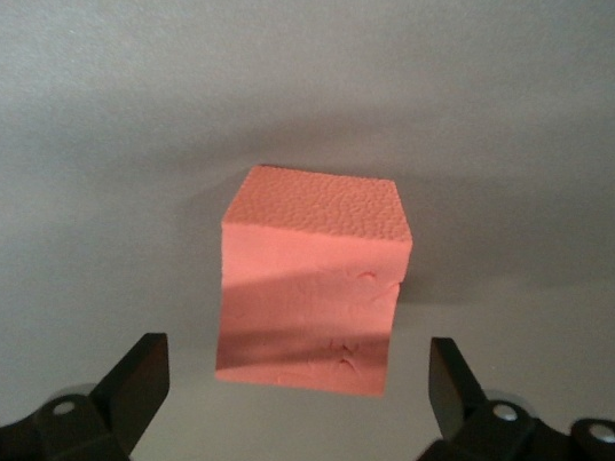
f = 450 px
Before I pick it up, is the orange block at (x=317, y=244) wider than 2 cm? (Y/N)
Y.

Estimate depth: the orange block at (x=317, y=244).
Around 12.9 cm.

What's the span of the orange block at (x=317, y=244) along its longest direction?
It's about 7.8 cm long.

